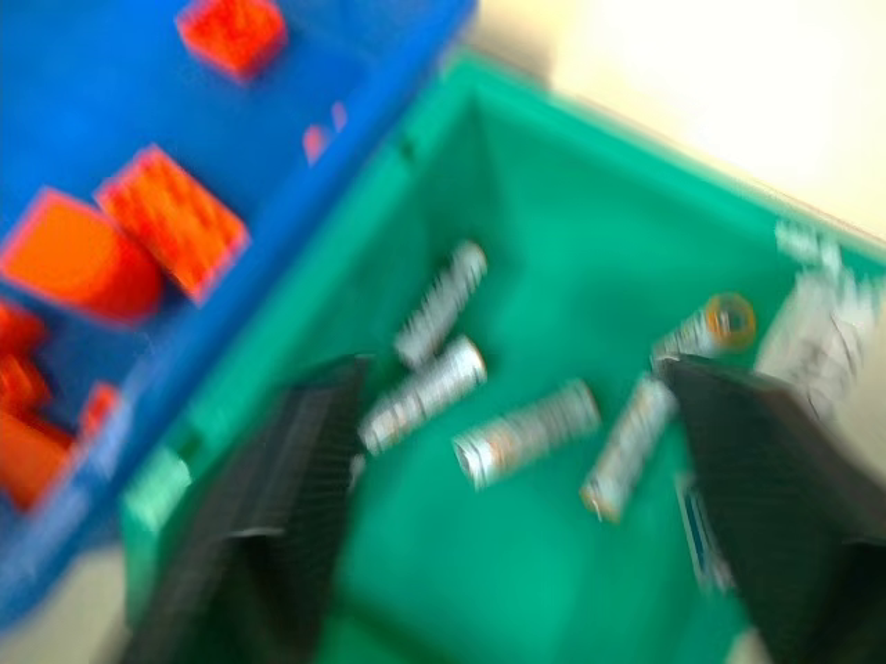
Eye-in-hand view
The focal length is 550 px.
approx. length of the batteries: 5.2 centimetres
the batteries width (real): 1.8 centimetres
